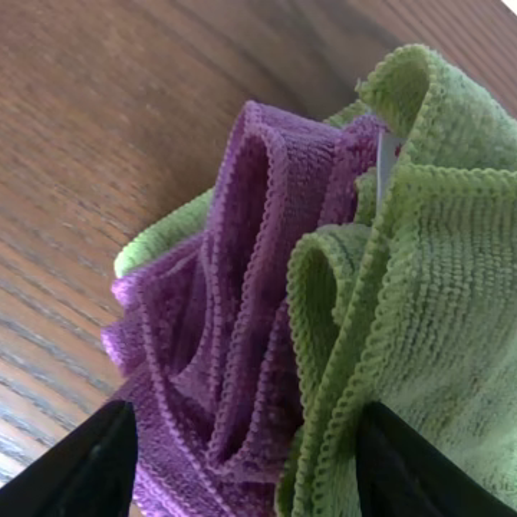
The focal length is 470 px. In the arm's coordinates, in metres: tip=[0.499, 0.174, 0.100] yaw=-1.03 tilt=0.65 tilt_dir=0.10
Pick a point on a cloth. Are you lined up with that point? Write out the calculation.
Cloth: at (198, 345)
Spot straight below the gripper: (200, 398)
Offset right in the image ≈ 0.000 m
Offset up in the image ≈ 0.014 m
Image right, in the arm's axes = (cos(yaw), sin(yaw)) = (cos(-1.03), sin(-1.03)) = (0.515, -0.857)
Image up, in the arm's axes = (-sin(yaw), cos(yaw)) = (0.857, 0.515)
Move = offset right * image right + offset up * image up = 0.000 * (0.515, -0.857) + 0.014 * (0.857, 0.515) = (0.012, 0.007) m
New position = tip + move = (0.499, 0.174) + (0.012, 0.007) = (0.511, 0.181) m
Distance to move = sqrt(0.012^2 + 0.007^2) = 0.014 m
Lined up (within 0.02 m)? 0.014 < 0.02, so yes
